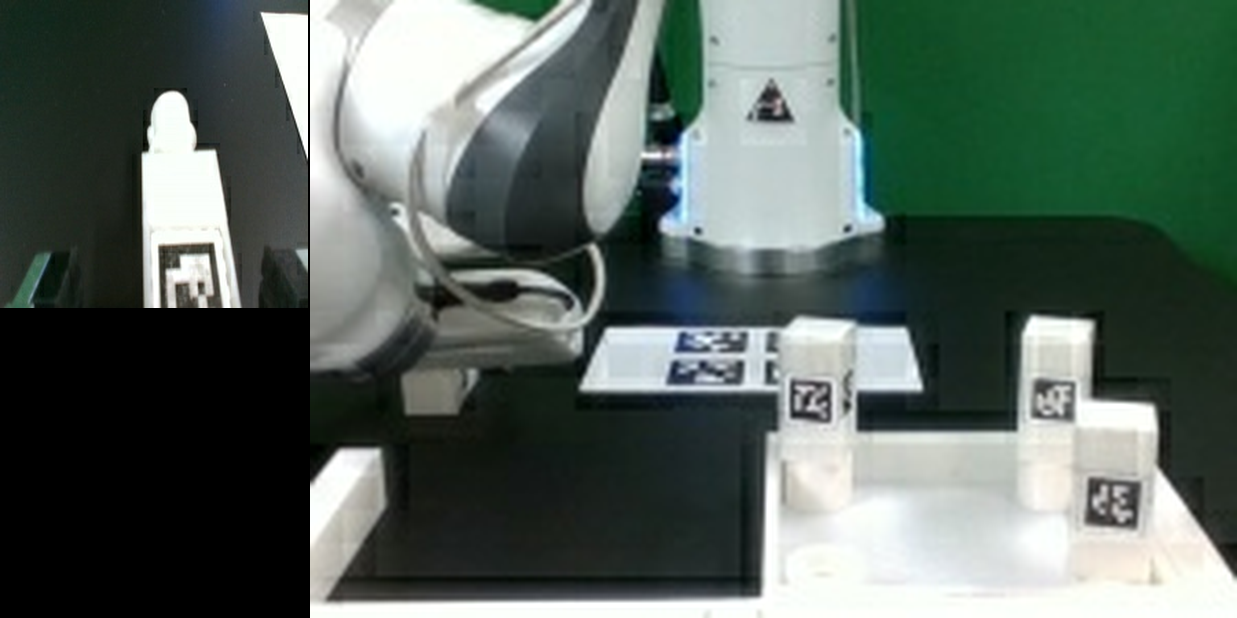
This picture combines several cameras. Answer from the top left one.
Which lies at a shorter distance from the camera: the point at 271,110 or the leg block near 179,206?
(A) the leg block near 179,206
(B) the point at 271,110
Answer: (A) the leg block near 179,206
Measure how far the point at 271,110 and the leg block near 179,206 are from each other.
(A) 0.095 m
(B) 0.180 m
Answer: (A) 0.095 m
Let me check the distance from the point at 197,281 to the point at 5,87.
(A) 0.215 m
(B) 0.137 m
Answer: (B) 0.137 m
